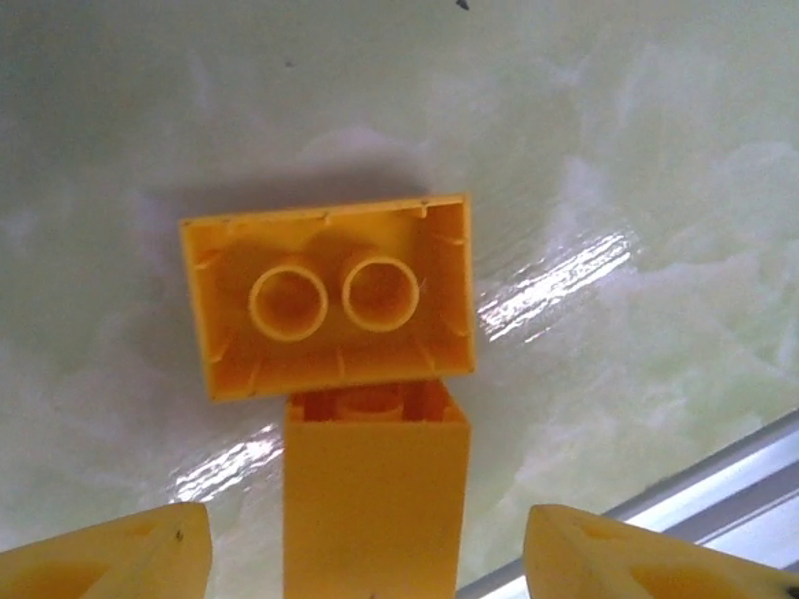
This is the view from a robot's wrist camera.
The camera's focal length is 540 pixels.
How far are you from the yellow-orange lego near (355, 263)? Measure from the fingertips. Roughly is fine.

4 centimeters

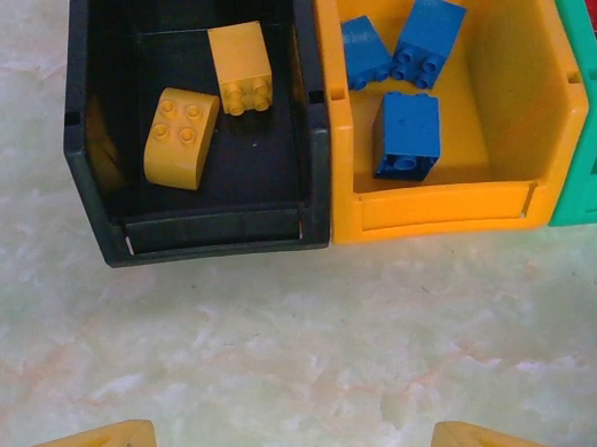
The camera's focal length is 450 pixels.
How far are you from the black bin near (285, 136)? Measure from the fingertips. Roughly is fine.

22 centimeters

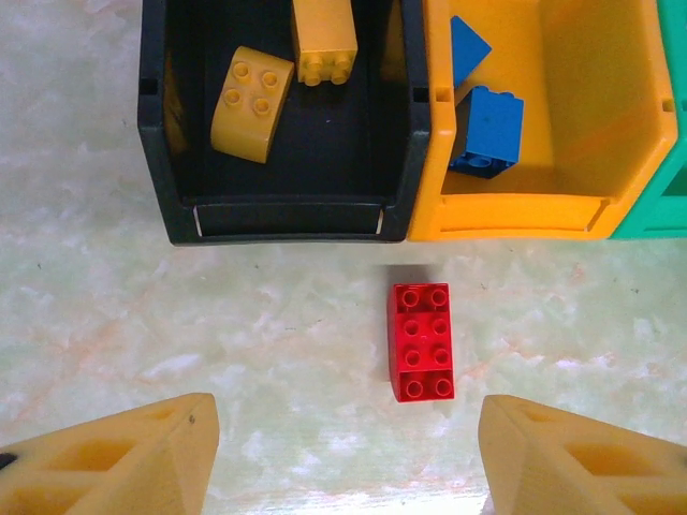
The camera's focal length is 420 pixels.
How far are you from the black bin near (339, 176)? Measure from the fingertips. Roughly is fine.

17 centimeters

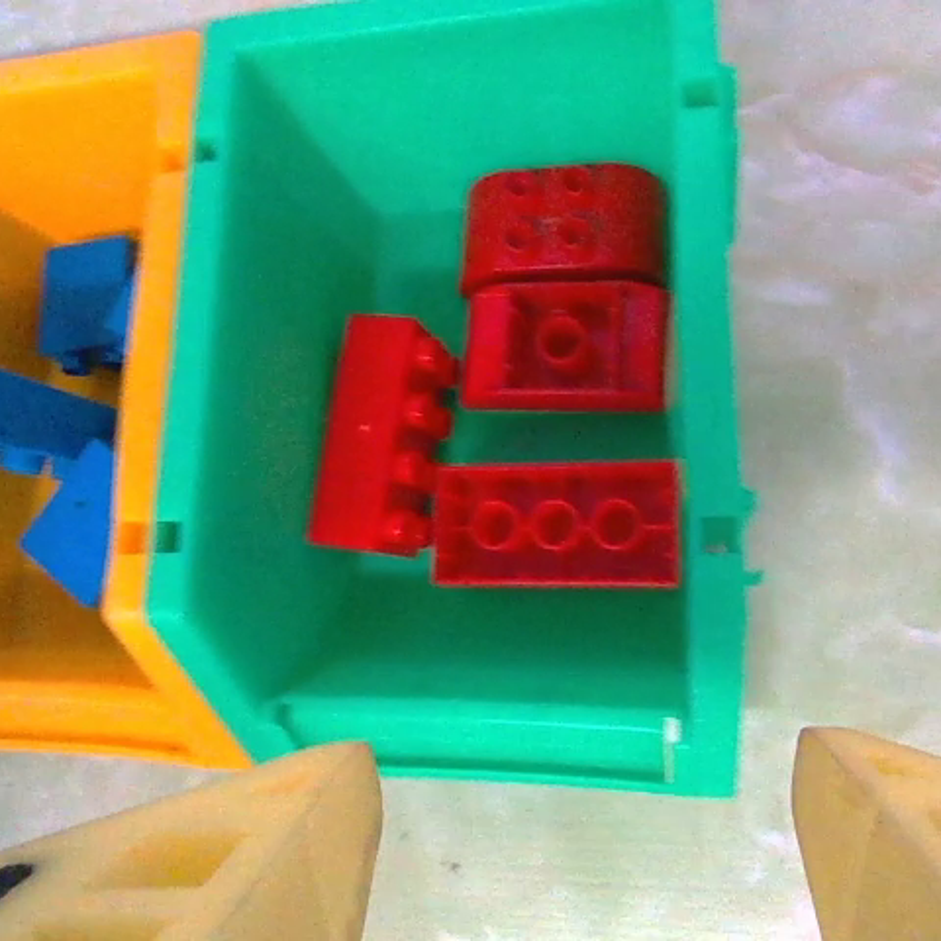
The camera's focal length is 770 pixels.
How far are you from the red lego near (389, 426)? Measure from the fingertips. Roughly is fine.

13 centimeters

